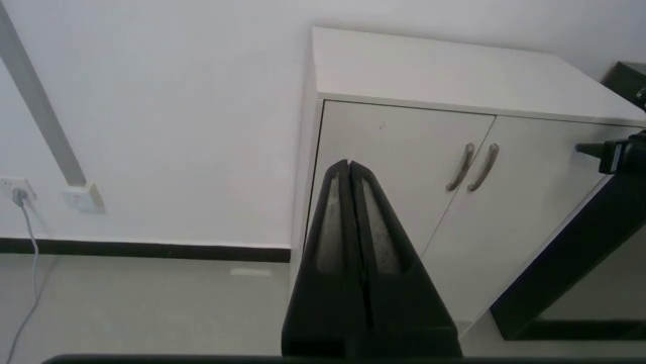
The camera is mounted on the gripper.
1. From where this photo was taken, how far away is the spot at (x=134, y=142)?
76.1 centimetres
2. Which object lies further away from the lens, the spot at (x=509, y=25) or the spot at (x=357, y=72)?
the spot at (x=509, y=25)
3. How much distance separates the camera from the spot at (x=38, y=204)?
88.4 centimetres
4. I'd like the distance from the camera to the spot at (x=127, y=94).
68.3 centimetres
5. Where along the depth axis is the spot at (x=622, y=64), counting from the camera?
69.1 centimetres
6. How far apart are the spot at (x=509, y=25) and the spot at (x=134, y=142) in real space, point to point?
83.6 centimetres
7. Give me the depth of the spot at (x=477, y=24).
63.3 centimetres
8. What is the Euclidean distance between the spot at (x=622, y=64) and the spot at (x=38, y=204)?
144.4 centimetres
